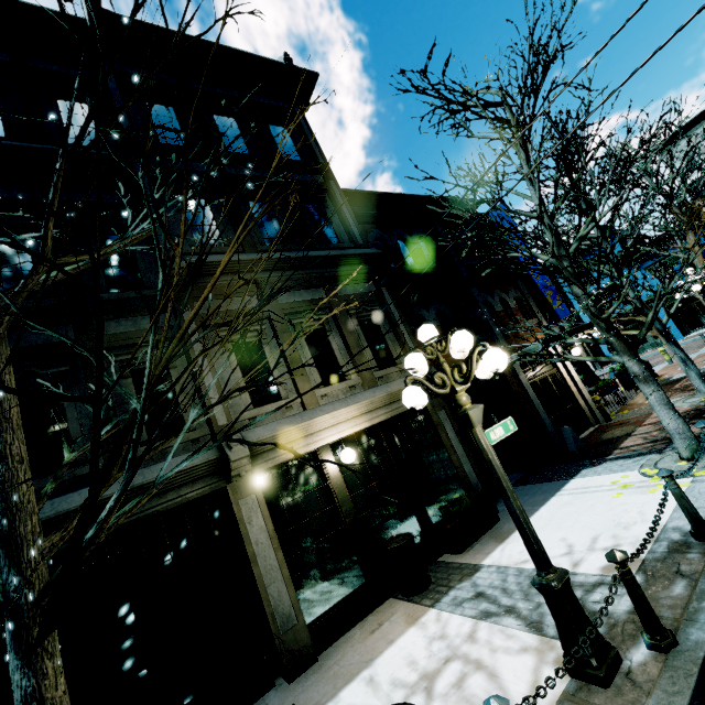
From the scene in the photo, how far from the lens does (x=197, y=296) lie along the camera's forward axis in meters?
7.02

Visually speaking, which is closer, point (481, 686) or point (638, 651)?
point (638, 651)

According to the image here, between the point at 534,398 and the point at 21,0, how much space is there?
16.2m

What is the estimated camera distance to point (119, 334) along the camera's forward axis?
20.8ft

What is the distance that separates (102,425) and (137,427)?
4.57m

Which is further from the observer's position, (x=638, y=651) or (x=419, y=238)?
(x=419, y=238)

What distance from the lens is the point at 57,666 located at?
2154 mm

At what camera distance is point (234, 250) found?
8.05 feet

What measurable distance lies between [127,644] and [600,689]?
572 cm

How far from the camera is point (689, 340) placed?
83.1ft

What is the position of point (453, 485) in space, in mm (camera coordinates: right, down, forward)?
(2361, 3110, 8258)

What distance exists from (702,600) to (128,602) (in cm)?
700

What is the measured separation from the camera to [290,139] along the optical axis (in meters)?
10.7

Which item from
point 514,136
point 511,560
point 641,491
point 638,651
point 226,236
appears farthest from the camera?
point 226,236

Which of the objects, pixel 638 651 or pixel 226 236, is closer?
pixel 638 651

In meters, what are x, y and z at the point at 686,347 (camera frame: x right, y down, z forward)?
(22.14, -0.33, 23.34)

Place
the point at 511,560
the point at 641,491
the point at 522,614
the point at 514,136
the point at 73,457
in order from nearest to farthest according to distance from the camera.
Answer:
the point at 73,457 → the point at 522,614 → the point at 511,560 → the point at 641,491 → the point at 514,136

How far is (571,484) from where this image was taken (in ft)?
26.6

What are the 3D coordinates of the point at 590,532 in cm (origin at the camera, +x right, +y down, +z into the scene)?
(386, 291, 570)

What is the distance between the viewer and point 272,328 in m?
7.66

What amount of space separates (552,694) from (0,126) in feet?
40.6

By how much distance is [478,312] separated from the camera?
472 inches

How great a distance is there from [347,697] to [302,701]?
0.76 meters
